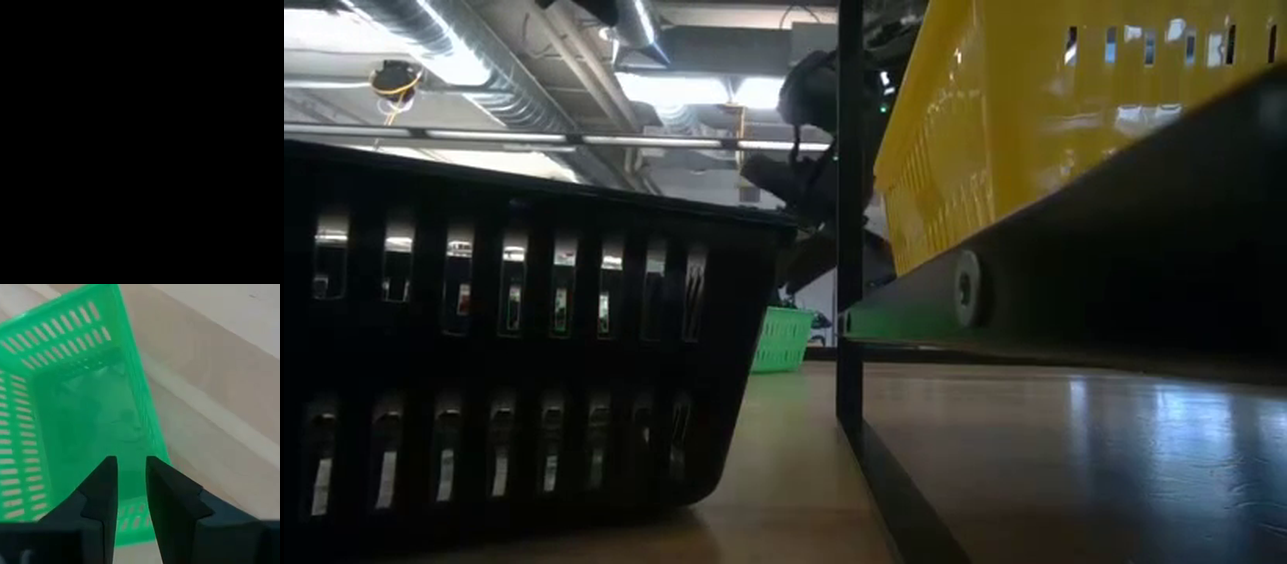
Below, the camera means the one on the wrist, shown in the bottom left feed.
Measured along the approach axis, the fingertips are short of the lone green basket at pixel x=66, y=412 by 3.7 inches.
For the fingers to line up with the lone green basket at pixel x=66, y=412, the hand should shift 1.8 inches left.
